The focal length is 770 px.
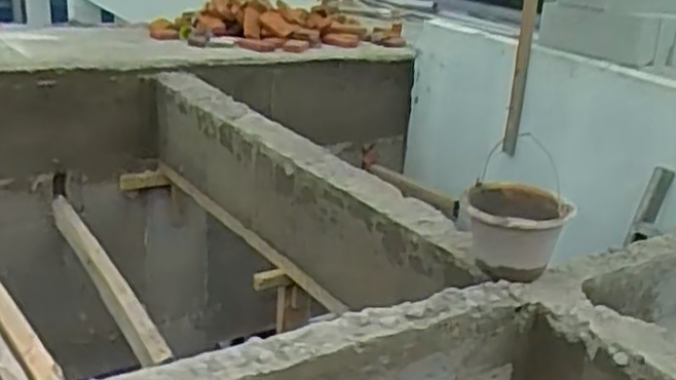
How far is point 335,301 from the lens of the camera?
2.209 meters

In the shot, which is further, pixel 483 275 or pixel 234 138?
pixel 234 138

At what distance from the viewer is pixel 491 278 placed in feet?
5.301

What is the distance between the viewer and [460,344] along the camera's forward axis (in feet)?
4.916

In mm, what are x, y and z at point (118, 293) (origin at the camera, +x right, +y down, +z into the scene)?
(-676, 321, 2436)

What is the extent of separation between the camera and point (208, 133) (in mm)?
2584

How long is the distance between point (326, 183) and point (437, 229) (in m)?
0.401

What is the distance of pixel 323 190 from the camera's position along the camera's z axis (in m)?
2.199

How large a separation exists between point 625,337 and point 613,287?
285 millimetres

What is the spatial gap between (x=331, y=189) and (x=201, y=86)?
3.173 feet

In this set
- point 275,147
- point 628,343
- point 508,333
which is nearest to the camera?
point 628,343

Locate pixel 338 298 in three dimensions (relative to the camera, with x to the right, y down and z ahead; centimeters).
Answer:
(0.2, 30.7, 218.2)

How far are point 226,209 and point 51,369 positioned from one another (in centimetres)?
164.3

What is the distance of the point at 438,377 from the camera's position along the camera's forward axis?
1.477 metres

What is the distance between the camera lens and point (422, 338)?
1.433m

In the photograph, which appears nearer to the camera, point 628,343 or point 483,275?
point 628,343

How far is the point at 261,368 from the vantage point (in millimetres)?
1264

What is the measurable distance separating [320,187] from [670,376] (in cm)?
113.4

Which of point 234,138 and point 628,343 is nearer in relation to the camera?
point 628,343

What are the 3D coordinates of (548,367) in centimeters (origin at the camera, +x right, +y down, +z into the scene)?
(42.9, 36.3, 154.1)

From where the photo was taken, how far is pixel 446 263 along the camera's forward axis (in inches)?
71.53

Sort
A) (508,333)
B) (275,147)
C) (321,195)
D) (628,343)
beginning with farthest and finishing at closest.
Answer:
1. (275,147)
2. (321,195)
3. (508,333)
4. (628,343)

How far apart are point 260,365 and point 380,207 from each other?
0.805 metres
